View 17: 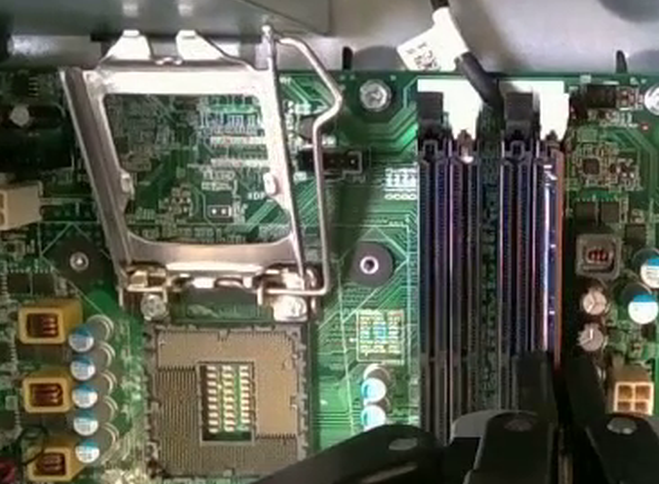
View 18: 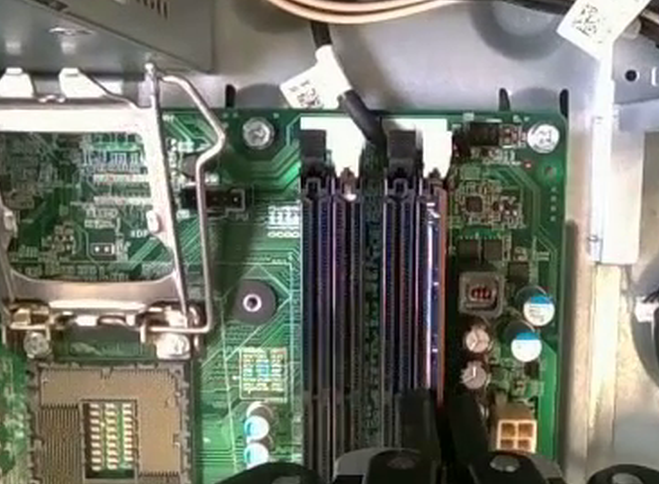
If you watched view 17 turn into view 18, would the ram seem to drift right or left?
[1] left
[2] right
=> [1]
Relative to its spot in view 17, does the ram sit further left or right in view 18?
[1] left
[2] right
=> [1]
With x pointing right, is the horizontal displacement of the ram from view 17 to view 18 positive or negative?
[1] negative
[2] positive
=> [1]
